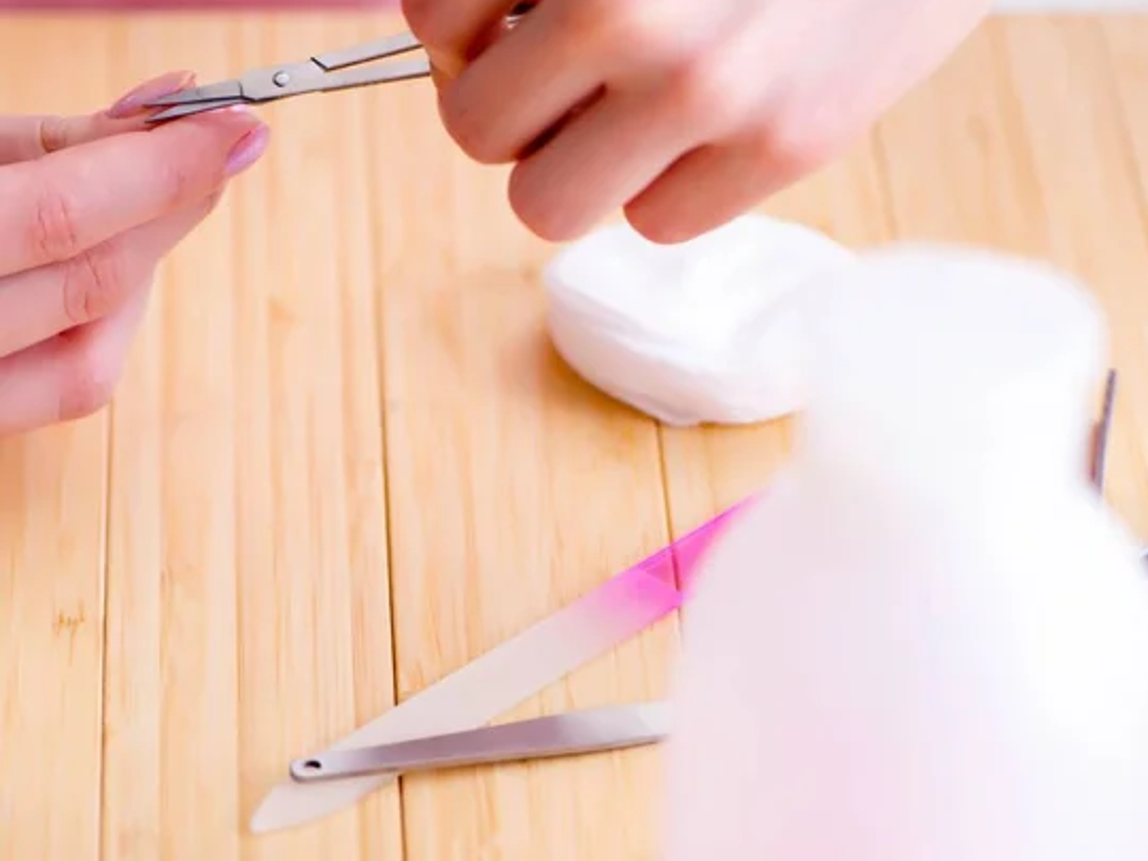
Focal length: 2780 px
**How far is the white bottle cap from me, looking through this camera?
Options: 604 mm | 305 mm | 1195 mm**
305 mm

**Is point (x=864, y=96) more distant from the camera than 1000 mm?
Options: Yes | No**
No

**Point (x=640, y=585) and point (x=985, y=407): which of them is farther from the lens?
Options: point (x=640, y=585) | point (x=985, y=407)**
point (x=640, y=585)

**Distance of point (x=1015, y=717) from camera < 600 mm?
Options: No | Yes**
Yes

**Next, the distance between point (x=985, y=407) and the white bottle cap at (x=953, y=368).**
5 mm

